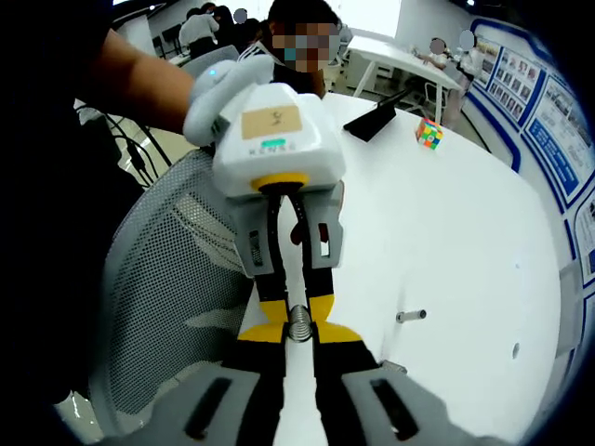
- pixel column 171, row 144-pixel column 345, row 215 closer to camera: pixel column 345, row 215
- pixel column 377, row 78 depth from viewpoint: 2.243 meters
- depth at pixel column 397, row 75: 2.211 meters
- measured distance pixel column 171, row 144 to pixel column 452, row 215: 2.223 meters
- depth reading for pixel column 329, row 334: 0.086 meters
- pixel column 377, row 78 distance from pixel column 329, row 334: 3.480 meters
- Euclidean pixel column 345, row 215–pixel column 453, row 248: 0.216 meters
